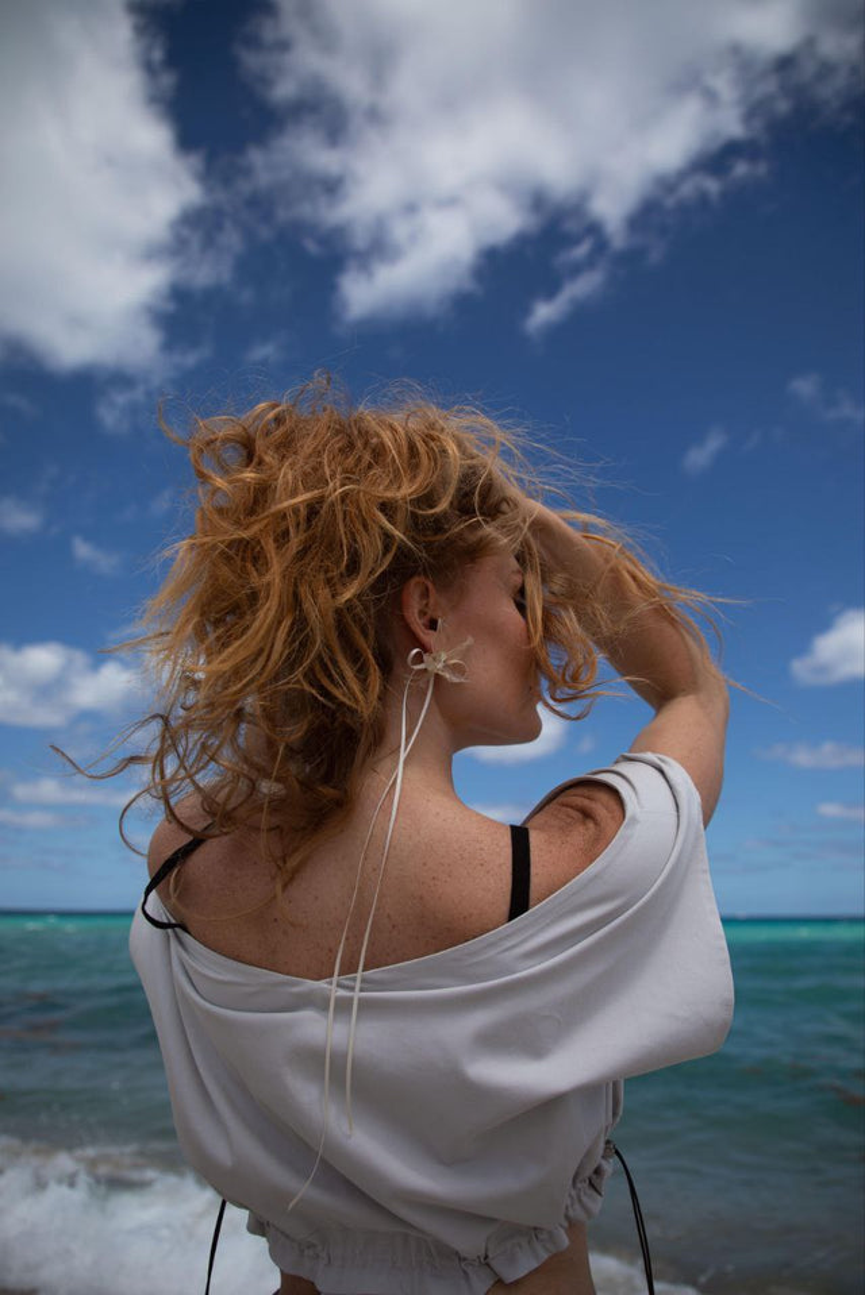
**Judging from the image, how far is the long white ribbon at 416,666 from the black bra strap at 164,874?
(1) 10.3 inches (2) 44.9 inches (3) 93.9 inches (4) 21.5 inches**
1

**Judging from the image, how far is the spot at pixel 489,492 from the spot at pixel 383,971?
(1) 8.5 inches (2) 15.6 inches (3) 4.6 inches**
2

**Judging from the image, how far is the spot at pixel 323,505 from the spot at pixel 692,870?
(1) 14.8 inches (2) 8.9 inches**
1

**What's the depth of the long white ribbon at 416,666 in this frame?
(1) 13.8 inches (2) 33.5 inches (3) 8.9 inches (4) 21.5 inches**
2

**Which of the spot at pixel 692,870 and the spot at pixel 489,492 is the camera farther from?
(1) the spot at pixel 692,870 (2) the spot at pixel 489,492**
2

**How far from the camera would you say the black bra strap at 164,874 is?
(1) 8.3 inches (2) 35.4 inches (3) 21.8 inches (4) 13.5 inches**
2

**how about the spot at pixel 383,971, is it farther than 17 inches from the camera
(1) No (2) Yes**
2

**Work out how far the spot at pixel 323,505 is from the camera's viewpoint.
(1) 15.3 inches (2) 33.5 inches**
2

